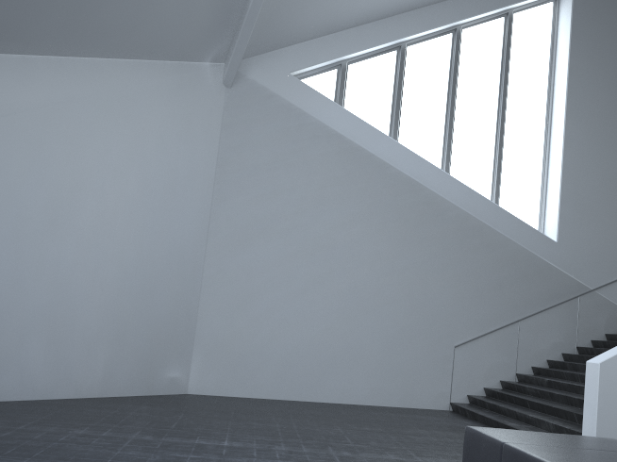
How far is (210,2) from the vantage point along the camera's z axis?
13582 millimetres

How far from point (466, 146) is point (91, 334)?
9.08 meters

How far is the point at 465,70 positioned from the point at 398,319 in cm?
575

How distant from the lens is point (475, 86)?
18083 mm

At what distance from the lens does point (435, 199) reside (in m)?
16.8

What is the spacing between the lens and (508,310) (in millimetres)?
17240

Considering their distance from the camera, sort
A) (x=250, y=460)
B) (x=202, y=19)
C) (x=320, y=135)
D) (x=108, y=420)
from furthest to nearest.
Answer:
(x=320, y=135) → (x=202, y=19) → (x=108, y=420) → (x=250, y=460)

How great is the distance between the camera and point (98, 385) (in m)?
12.9

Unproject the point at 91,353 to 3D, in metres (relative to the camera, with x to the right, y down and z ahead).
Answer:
(-3.20, 1.81, 12.71)

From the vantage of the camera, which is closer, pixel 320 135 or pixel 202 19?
pixel 202 19

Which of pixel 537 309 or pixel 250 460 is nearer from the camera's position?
pixel 250 460

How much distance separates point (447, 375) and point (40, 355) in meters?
8.15

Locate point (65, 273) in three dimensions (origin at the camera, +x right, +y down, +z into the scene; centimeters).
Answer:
(-344, 61, 1216)

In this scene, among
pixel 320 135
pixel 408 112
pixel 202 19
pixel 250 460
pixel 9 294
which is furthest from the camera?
pixel 408 112

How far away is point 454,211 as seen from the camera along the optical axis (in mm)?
16969

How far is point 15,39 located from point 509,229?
10.5 m

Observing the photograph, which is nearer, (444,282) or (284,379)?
(284,379)

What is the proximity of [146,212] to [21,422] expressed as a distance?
4.90 m

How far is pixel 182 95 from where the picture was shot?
1437cm

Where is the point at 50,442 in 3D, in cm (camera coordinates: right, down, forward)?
(-247, 203, 827)

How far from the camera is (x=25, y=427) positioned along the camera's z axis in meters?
9.12

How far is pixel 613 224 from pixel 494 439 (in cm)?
1275

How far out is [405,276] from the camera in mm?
16473
